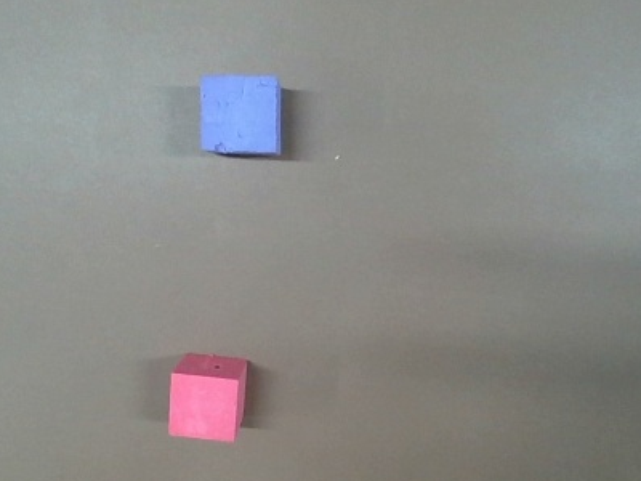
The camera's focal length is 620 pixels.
Compute the depth of the spot at (492, 299) in camera coordinates.
A: 1.492 metres B: 0.579 metres C: 0.930 metres
B
How far from the camera would you say the spot at (167, 428) is?
A: 0.595 metres B: 1.121 metres
A
What's the distance to the spot at (61, 432) from the camera position?
A: 0.297 metres B: 0.596 metres C: 1.196 metres D: 2.402 metres
B
Give me the depth of the spot at (340, 401).
A: 0.275 metres B: 0.128 metres C: 0.060 metres D: 0.590 metres
D
What's the camera's distance to the spot at (542, 202)?
A: 3.205 metres B: 1.014 metres C: 1.803 metres D: 0.570 metres
D
From the camera, how far is the spot at (188, 337)?
A: 0.092 metres B: 0.316 metres C: 0.585 metres D: 0.171 metres
C
How far away does the spot at (265, 188) sit from the point where this was shot?
A: 0.279 metres B: 0.571 metres
B
If I drew a straight line from the spot at (340, 401) to the spot at (167, 428), how long would it be?
A: 0.174 metres B: 0.064 metres C: 0.105 metres D: 0.039 metres
A
